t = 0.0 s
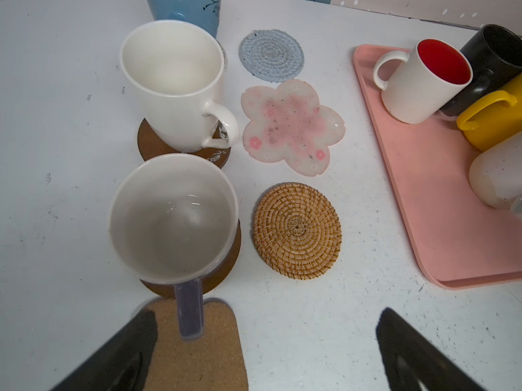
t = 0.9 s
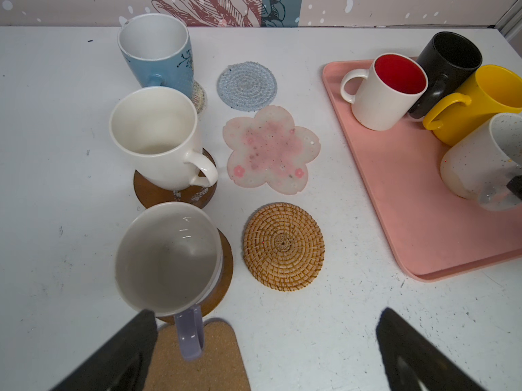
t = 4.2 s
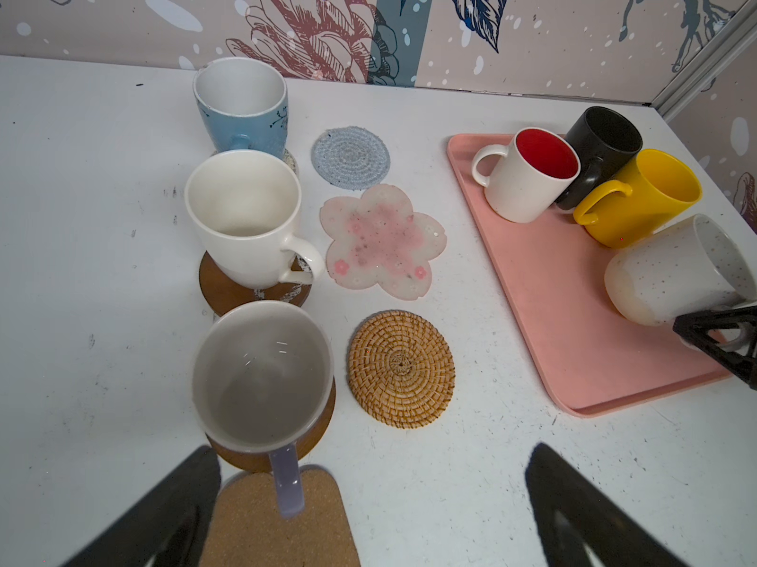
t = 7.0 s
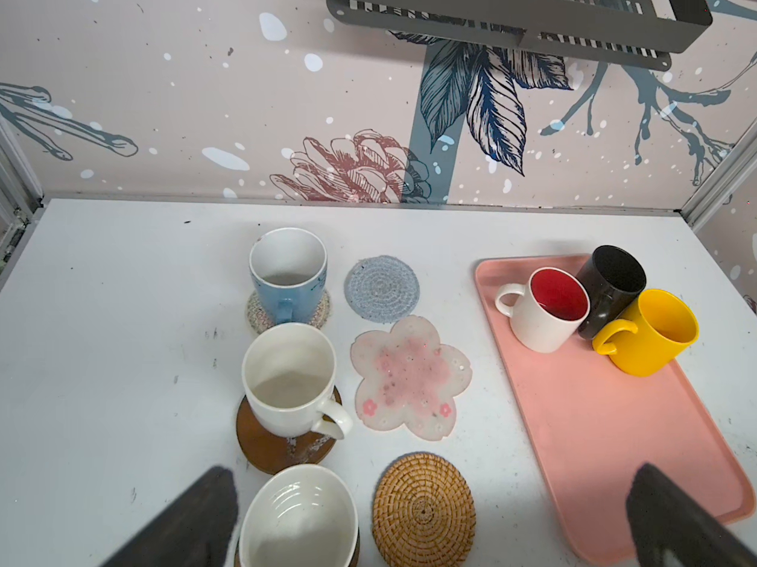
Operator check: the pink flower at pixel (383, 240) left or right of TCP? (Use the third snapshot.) right
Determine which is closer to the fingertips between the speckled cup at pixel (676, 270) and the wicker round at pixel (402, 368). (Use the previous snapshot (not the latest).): wicker round
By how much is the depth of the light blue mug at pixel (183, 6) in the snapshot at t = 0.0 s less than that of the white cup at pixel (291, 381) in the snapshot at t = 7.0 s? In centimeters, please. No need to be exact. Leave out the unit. 20
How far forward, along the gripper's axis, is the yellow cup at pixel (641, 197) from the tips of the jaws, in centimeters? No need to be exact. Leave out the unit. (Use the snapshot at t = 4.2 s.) 31
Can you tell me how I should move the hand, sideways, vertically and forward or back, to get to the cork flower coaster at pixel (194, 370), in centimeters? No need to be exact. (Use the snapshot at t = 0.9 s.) left by 7; down by 17; forward by 7
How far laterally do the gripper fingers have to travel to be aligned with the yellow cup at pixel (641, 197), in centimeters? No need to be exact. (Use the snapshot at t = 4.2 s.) right by 32
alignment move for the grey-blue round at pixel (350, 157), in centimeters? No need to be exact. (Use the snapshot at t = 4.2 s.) left by 2; up by 3
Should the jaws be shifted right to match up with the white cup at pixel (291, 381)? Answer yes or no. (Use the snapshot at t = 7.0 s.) No.
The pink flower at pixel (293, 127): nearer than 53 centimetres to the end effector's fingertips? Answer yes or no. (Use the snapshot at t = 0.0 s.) Yes.
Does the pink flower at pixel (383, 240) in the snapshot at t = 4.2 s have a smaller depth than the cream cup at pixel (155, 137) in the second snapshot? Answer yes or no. No.
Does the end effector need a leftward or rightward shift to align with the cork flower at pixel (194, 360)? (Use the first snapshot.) left
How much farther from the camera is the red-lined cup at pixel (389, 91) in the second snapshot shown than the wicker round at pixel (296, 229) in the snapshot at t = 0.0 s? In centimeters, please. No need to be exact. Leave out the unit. 6
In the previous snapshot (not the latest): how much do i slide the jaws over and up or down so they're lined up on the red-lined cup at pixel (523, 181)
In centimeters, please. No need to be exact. right by 18; up by 1
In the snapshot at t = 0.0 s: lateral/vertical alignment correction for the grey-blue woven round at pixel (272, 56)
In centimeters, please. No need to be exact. right by 2; up by 10
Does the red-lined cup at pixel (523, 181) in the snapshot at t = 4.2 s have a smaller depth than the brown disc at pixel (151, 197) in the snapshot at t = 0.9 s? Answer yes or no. No.
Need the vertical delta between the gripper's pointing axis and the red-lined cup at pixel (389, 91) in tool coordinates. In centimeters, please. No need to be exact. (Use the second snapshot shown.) up by 6
